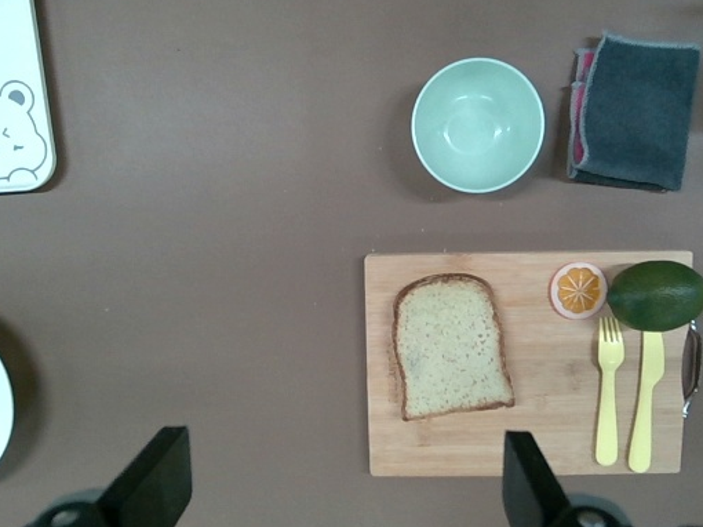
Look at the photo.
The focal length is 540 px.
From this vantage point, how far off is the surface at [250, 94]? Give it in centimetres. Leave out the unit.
54.0
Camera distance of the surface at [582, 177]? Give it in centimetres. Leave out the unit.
50.7
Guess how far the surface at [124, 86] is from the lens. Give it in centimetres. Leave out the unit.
55.1
